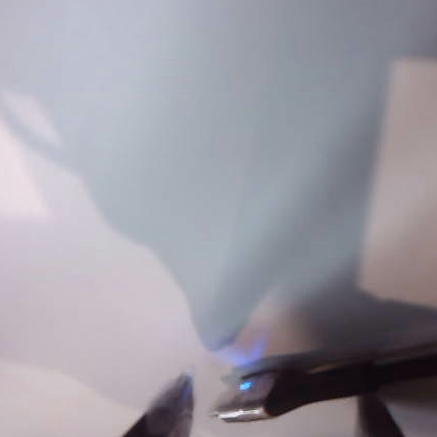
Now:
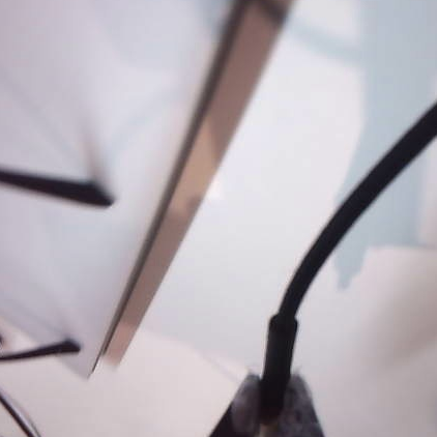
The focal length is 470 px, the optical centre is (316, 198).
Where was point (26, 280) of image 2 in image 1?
out of view
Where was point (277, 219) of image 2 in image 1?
out of view
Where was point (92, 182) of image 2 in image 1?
out of view
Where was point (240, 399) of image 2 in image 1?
on the gripper
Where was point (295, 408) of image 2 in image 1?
on the gripper
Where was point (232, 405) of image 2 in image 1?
on the gripper
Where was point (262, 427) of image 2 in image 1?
on the gripper
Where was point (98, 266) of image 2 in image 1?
out of view
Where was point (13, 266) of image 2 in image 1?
out of view
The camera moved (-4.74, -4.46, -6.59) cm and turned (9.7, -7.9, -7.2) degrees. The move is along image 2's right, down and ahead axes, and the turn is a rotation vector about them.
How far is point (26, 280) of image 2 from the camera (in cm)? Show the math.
Match in image 1: out of view, so can't triangulate
Depth ≈ 20.0 cm
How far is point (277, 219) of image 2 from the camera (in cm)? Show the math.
Match in image 1: out of view, so can't triangulate
Depth ≈ 13.4 cm
